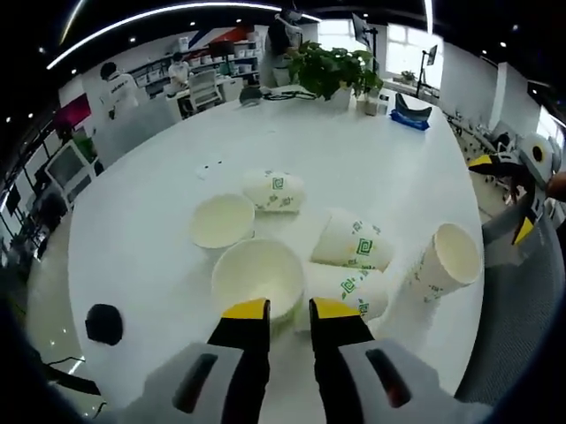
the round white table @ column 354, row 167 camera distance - 37 centimetres
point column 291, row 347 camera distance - 16 centimetres
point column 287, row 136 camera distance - 49 centimetres
